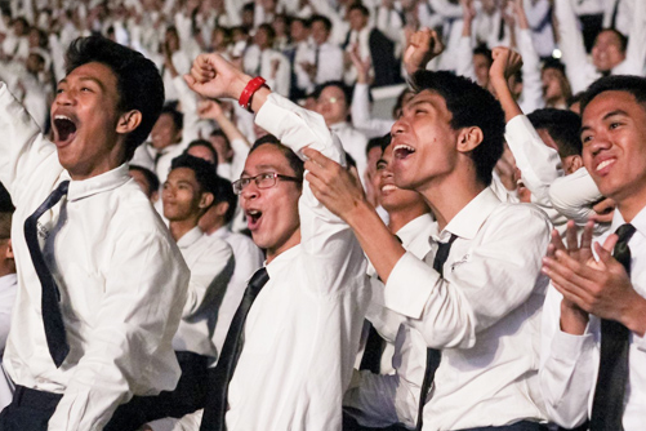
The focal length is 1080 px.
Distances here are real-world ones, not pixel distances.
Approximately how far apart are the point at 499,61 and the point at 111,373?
1.55 m

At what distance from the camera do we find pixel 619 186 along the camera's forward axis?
2.39 metres

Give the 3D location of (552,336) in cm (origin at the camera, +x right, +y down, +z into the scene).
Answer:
(51, 27, 238)

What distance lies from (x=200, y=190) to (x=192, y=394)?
1.22 metres

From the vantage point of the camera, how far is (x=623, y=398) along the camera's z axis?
7.35 ft

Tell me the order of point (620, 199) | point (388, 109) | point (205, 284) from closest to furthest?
point (620, 199) → point (205, 284) → point (388, 109)

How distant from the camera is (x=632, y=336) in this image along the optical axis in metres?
2.27

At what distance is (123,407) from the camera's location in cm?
291

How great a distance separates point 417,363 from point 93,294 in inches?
35.2

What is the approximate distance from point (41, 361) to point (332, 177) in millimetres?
961

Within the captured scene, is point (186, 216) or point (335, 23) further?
point (335, 23)

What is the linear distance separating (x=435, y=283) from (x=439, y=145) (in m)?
0.55

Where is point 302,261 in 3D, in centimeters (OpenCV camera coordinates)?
(-5, 12, 277)

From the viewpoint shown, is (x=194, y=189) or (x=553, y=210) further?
(x=194, y=189)

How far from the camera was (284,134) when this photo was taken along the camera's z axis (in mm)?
2681

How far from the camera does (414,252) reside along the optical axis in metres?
3.61

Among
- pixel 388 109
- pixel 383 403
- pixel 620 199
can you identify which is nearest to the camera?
pixel 620 199

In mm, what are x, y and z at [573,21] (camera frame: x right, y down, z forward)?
(1513, -1174, 6480)

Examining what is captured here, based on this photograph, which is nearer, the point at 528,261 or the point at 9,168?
the point at 528,261

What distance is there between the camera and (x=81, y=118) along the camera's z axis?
117 inches

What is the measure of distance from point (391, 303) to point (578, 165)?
1.62 metres

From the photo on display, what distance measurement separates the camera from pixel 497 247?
102 inches

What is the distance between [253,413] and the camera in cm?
273
